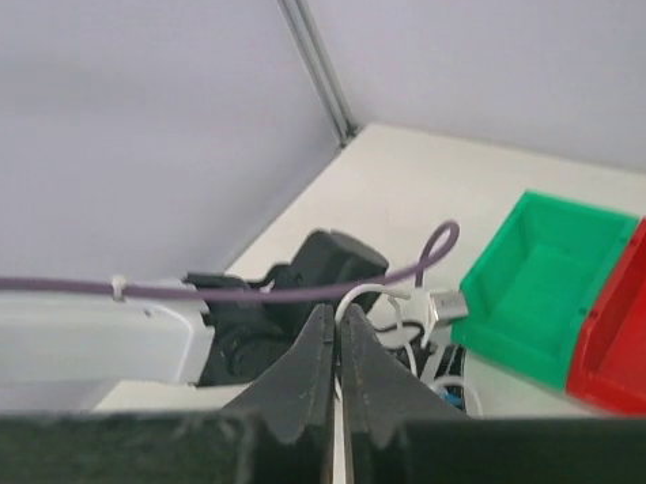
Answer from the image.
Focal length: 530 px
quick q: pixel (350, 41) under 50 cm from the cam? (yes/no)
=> No.
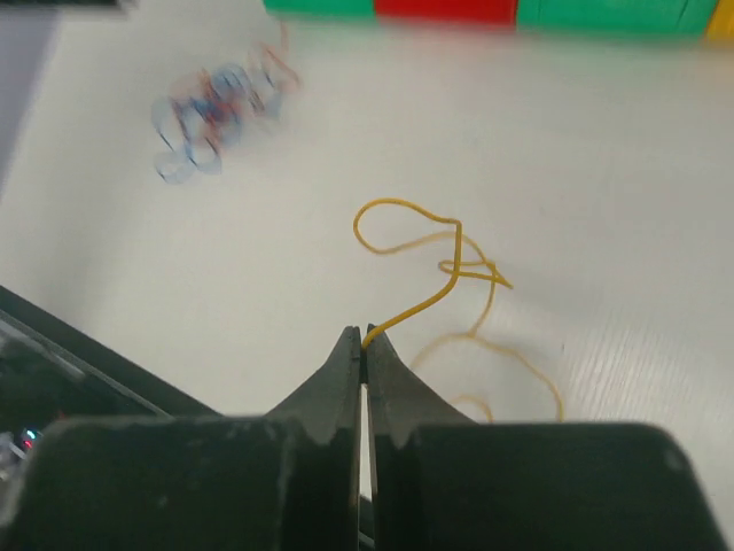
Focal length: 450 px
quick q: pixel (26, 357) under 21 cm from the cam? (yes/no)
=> No.
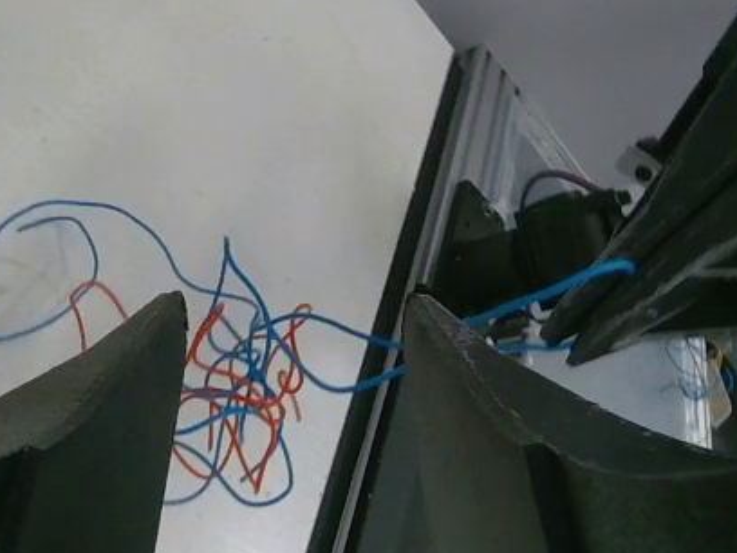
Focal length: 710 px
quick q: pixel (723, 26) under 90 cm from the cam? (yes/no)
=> Yes.
